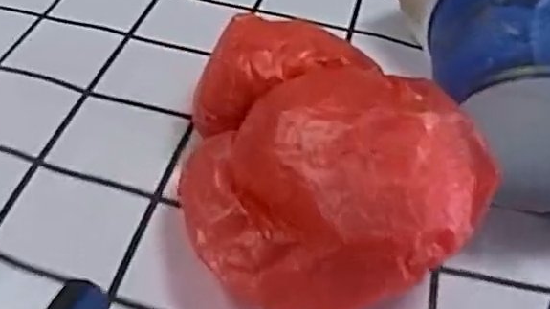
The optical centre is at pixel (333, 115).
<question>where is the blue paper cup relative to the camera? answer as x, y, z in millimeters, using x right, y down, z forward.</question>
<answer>(58, -15, 147)</answer>
